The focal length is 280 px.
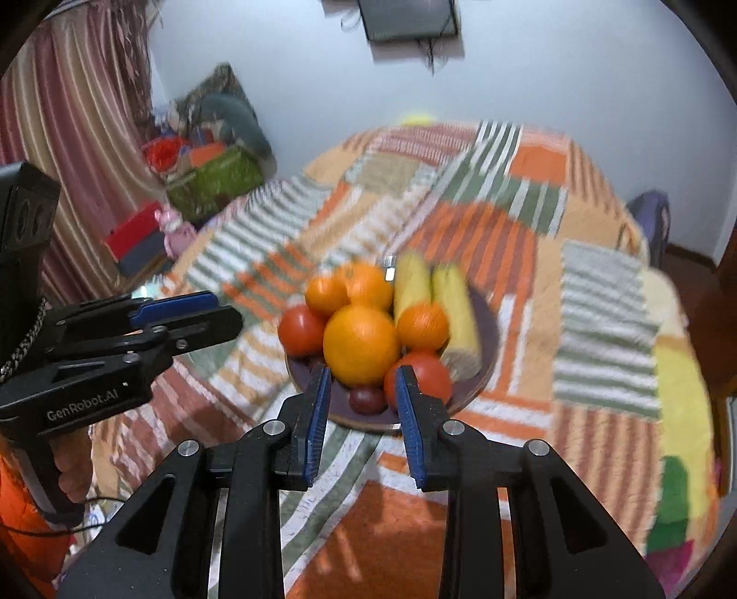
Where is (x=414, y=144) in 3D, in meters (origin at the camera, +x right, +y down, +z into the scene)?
(0.112, -0.332, 0.513)

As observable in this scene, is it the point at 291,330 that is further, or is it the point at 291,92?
the point at 291,92

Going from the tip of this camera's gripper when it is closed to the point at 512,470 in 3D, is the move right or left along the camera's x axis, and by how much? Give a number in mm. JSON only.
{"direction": "right", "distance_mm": 41}

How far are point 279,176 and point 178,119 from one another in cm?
79.6

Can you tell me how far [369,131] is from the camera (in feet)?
1.889

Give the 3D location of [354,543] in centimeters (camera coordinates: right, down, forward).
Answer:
(-0.3, 14.5, 12.9)

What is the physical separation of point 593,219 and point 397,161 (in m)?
0.376

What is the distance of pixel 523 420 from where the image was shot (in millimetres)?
174

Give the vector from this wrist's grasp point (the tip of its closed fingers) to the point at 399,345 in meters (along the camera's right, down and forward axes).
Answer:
(0.027, -0.008, 0.074)

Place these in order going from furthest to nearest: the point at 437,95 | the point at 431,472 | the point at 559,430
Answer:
the point at 437,95 → the point at 559,430 → the point at 431,472

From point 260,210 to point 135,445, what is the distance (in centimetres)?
40.0

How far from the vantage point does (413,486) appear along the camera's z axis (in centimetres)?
15.9

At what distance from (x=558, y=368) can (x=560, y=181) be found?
39.0cm

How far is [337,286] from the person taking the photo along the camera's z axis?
0.221m

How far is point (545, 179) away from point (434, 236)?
0.931ft

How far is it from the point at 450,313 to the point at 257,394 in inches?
7.18

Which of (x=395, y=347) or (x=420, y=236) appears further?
(x=420, y=236)

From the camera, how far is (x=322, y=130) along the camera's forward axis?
4.288ft

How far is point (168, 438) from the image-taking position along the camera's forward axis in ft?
0.704

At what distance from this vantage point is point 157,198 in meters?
1.308

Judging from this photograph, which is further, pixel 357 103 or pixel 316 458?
pixel 357 103

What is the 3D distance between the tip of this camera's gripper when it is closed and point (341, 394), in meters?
0.102

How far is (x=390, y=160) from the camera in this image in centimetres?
49.8

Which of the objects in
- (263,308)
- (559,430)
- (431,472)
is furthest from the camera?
(263,308)

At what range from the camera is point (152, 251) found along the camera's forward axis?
2.788 feet

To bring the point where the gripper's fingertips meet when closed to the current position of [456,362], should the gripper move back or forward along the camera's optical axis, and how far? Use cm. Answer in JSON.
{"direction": "forward", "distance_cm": 6.8}

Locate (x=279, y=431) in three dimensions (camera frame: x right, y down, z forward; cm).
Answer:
(-2.4, 3.7, 7.5)
